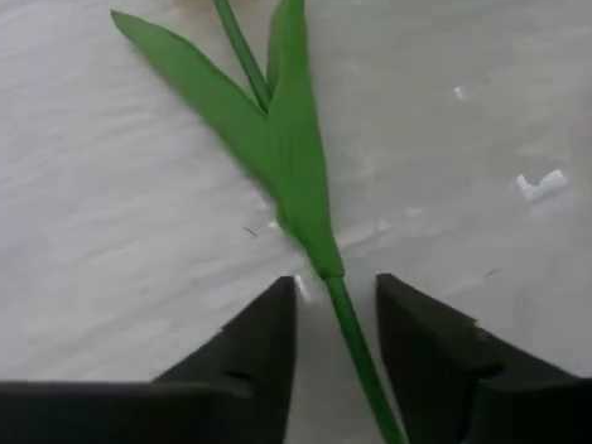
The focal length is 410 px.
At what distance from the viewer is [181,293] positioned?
0.416 ft

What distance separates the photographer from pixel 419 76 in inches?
5.70

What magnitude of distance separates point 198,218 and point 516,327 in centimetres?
10.2

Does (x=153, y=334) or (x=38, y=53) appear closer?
(x=153, y=334)

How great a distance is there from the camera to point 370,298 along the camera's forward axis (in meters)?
0.120

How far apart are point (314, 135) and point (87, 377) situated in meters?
0.101

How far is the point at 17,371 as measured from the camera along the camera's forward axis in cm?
12.1

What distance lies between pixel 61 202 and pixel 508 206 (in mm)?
146

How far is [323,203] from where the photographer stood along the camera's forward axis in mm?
125

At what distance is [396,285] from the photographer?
92 mm

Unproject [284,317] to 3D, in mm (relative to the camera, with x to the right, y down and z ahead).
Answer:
(-2, 19, 82)

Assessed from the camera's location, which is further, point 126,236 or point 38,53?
point 38,53

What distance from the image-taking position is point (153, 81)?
0.150 m

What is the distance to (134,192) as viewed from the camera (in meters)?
0.138

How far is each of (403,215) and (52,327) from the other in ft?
0.374

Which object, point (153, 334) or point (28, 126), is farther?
point (28, 126)

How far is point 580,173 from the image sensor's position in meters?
0.129

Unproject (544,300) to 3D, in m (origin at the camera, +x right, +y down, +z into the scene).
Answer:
(0.073, 0.023, 0.119)

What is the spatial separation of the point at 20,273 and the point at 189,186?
61 millimetres

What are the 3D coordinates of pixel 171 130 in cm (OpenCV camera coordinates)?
(-4.4, -3.2, 14.4)
